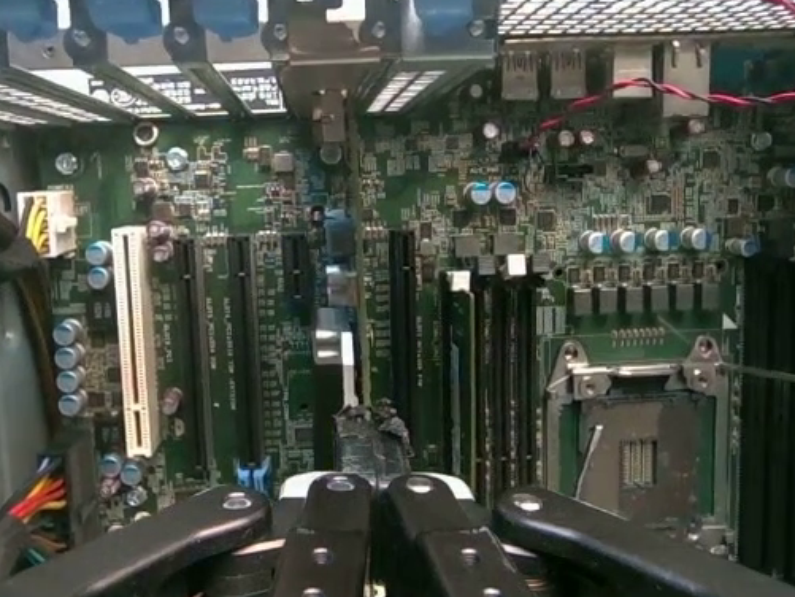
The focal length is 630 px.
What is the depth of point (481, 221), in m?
0.243
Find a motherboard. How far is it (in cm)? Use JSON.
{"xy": [532, 300], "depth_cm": 24.1}
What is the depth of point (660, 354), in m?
0.250
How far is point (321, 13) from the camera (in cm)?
12.8
